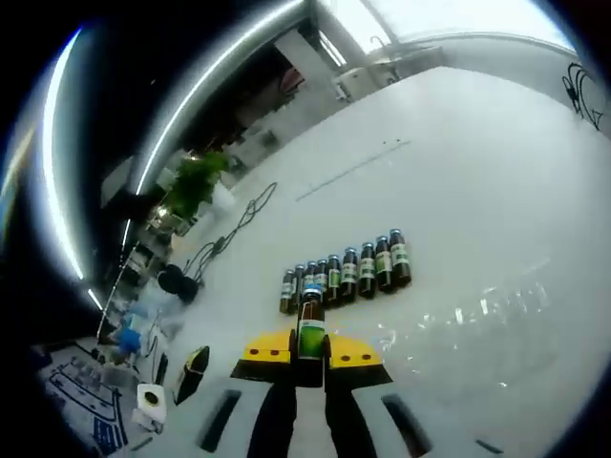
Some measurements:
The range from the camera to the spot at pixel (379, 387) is 0.055 m.
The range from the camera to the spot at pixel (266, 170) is 0.847 m.
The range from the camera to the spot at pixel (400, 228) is 0.245 m.
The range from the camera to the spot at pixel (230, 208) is 0.831 m.
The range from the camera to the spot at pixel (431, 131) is 0.322 m.
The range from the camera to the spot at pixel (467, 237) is 0.177 m.
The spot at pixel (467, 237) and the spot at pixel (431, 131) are 0.266 m apart.
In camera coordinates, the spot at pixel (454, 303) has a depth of 0.149 m.
